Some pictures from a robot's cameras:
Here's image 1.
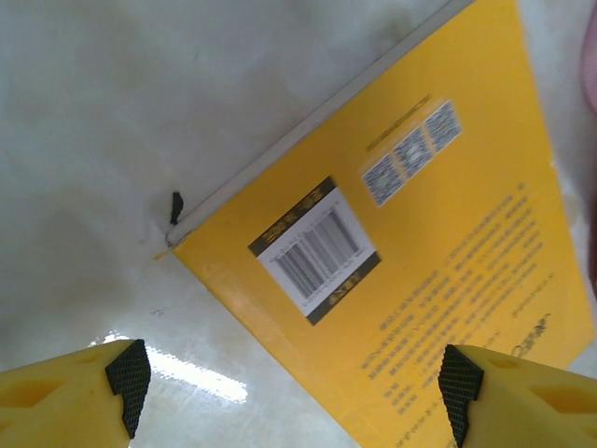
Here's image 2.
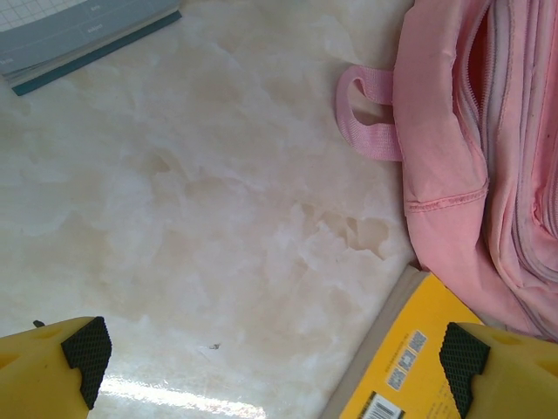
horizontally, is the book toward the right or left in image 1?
right

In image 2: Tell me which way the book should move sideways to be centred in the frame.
right

